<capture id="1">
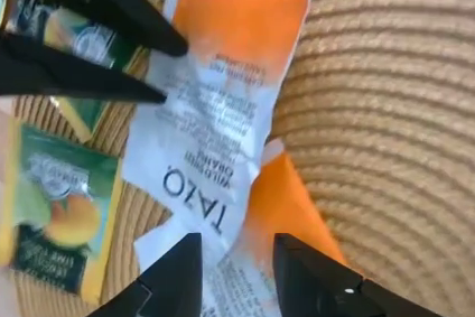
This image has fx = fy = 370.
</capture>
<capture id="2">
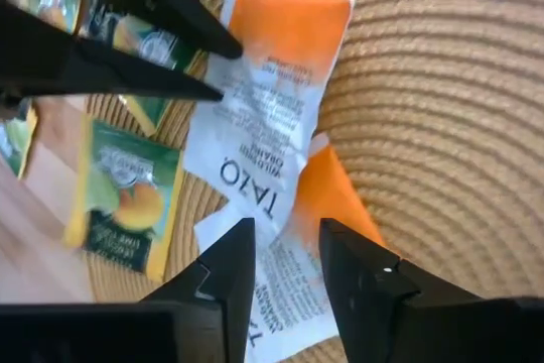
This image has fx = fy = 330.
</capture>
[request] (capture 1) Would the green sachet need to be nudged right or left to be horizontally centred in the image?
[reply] right
